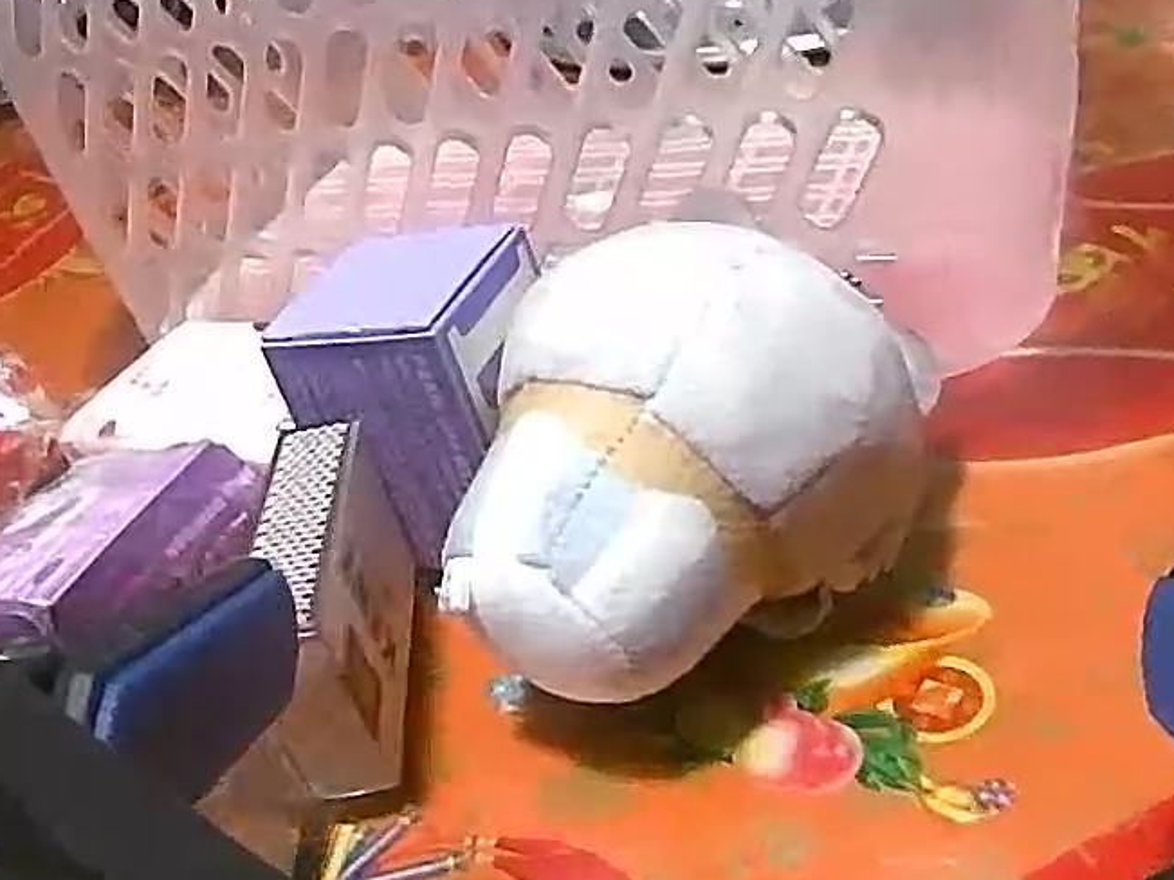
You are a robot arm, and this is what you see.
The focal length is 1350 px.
Prompt: I'm curious how wide the pale plush toy is. Report lengths in m. Just the number.
Response: 0.066

Prompt: How far is the pale plush toy from where the picture was taken, in m? Just the number.
Response: 0.190

